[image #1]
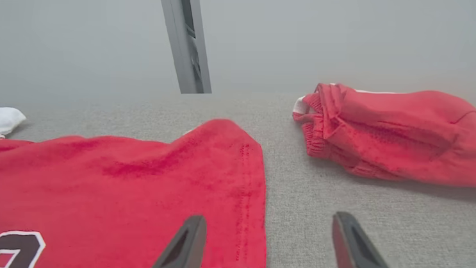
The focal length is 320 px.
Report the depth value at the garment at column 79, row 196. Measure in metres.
0.244 m.
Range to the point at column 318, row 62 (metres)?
0.681 m.
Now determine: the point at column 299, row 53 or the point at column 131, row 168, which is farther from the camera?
The point at column 299, row 53.
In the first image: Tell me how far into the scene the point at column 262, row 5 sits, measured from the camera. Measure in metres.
0.650 m.
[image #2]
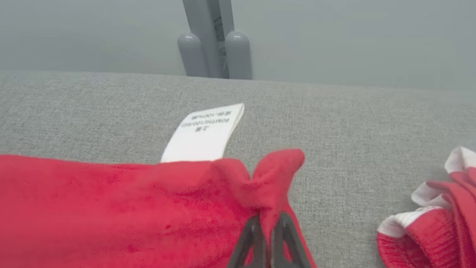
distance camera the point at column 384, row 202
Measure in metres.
0.165 m.
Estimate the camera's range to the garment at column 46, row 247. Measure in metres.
0.137 m.
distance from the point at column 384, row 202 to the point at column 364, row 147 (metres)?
0.044 m.
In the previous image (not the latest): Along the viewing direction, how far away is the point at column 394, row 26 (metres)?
0.635 m.
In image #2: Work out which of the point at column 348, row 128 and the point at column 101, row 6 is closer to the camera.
The point at column 348, row 128.
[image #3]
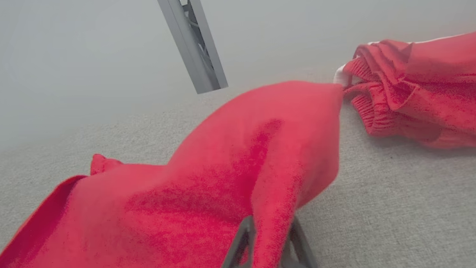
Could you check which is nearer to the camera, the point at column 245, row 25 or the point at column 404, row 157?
The point at column 404, row 157.
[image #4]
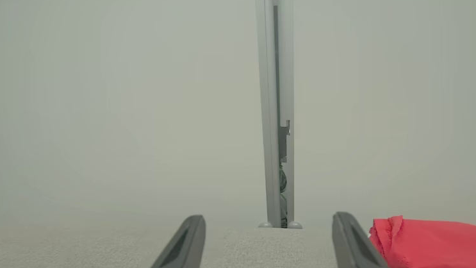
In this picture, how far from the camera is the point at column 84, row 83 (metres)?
0.832 m.
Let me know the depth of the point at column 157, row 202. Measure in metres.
0.835 m.
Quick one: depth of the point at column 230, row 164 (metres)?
0.778 m.
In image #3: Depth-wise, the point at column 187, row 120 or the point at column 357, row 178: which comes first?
The point at column 357, row 178.
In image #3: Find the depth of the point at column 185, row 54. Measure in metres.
0.668 m.
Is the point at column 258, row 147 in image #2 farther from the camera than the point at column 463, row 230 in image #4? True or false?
False.
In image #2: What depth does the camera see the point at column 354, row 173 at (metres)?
0.183 m.
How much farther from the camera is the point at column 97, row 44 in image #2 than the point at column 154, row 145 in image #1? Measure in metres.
0.270 m.
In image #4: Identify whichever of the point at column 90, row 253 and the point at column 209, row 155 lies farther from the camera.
The point at column 209, row 155.
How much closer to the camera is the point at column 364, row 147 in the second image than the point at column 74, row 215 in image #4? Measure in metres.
0.700 m.
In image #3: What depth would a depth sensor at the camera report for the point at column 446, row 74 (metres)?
0.178 m.
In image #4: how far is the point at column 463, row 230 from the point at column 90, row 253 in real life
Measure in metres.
0.489 m.
